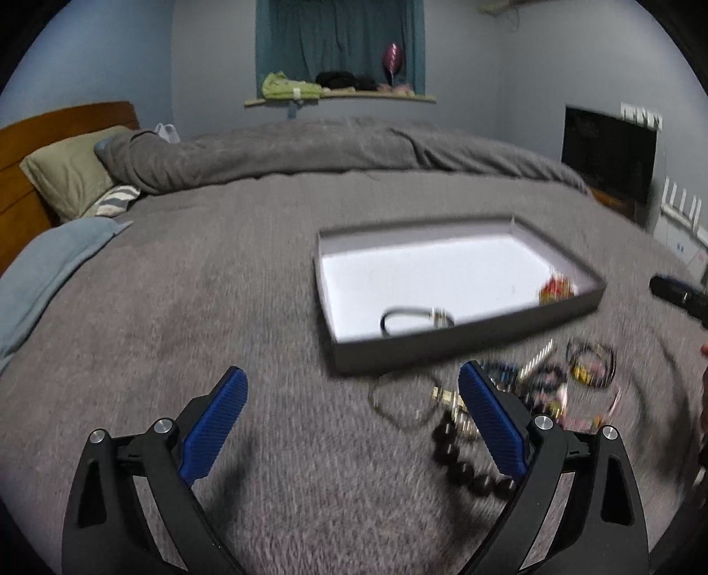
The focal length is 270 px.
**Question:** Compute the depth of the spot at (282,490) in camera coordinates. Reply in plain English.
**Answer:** The distance between the camera and the spot at (282,490) comes out to 4.3 in.

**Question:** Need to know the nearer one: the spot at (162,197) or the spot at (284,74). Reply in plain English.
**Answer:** For the spot at (162,197) versus the spot at (284,74), closer to the camera is the spot at (162,197).

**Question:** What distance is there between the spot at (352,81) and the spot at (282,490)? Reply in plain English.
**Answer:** A string stretched from the spot at (352,81) to the spot at (282,490) would measure 101.0 in.

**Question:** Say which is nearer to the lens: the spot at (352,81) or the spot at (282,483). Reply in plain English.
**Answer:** Comparing the spot at (352,81) with the spot at (282,483), the nearer to the camera is the spot at (282,483).

